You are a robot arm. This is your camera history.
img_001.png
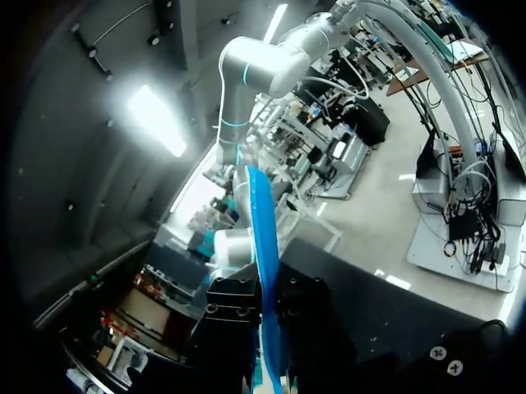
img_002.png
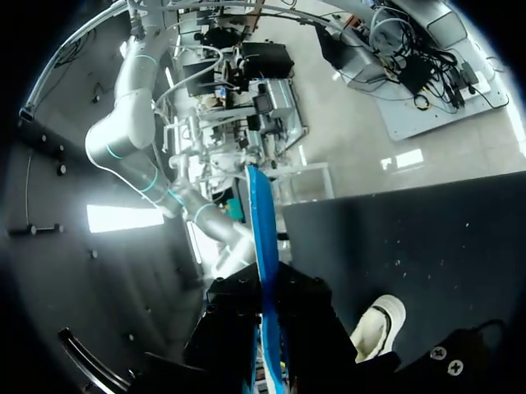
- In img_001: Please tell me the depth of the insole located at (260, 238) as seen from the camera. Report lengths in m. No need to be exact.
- 0.1 meters.
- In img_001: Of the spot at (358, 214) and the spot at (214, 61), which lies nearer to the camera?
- The spot at (358, 214).
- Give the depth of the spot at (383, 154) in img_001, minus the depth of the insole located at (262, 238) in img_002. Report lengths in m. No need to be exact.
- 1.5 meters.
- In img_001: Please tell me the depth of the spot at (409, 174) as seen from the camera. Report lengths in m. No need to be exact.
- 1.1 meters.
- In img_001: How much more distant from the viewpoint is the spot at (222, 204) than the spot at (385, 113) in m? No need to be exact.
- 3.2 meters.
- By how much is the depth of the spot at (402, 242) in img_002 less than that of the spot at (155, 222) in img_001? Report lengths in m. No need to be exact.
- 4.3 meters.
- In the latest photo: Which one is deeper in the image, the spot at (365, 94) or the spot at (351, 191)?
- The spot at (351, 191).
